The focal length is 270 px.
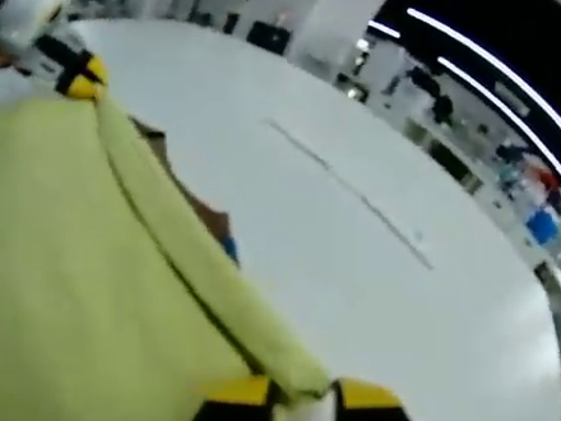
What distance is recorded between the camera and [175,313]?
4.45 inches

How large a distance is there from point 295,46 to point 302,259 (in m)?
2.655

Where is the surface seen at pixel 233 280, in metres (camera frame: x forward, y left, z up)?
(0.125, 0.023, -0.033)

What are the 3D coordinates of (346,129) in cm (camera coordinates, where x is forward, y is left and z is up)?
(51.1, -12.8, 16.5)

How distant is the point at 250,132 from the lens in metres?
0.320

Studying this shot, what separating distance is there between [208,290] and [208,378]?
42mm

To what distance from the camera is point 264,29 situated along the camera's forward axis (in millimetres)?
2155

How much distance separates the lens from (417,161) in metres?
0.618

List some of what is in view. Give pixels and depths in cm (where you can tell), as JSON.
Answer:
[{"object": "garment", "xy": [58, 294]}, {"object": "white table", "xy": [389, 281], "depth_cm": 21.5}]

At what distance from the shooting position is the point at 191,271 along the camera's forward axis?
0.127 m

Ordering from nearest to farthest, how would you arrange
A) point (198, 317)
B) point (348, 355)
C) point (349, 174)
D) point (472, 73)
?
point (198, 317) → point (348, 355) → point (349, 174) → point (472, 73)

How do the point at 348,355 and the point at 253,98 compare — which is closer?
the point at 348,355

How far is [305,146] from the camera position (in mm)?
351

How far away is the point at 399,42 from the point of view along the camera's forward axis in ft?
14.976

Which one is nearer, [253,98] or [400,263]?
[400,263]

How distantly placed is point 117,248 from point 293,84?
648 millimetres

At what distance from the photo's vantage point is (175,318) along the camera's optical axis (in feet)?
0.364

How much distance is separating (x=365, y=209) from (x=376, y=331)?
154mm
